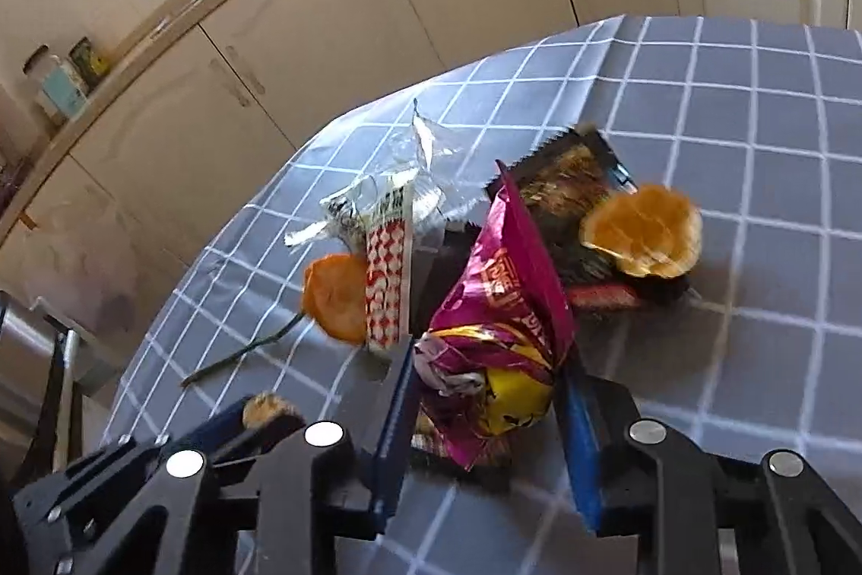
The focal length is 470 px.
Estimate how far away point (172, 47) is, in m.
0.773
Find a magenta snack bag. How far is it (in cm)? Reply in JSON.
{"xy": [489, 354], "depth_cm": 10.2}
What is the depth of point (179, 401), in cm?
20.7
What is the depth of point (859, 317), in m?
0.117
